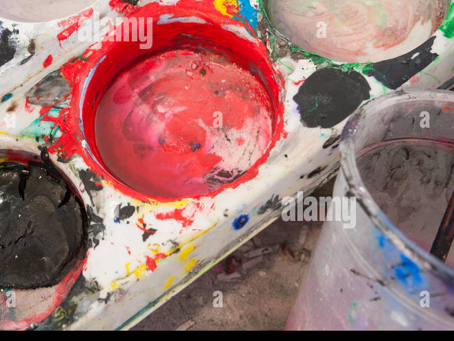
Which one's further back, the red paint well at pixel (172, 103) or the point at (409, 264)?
The red paint well at pixel (172, 103)
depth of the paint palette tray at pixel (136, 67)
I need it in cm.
36.8 cm
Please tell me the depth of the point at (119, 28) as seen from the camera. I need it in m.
0.355 m
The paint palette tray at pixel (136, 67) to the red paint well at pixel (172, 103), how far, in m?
0.020 m
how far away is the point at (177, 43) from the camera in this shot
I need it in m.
0.369 m
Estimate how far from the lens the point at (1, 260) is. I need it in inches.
13.1 in
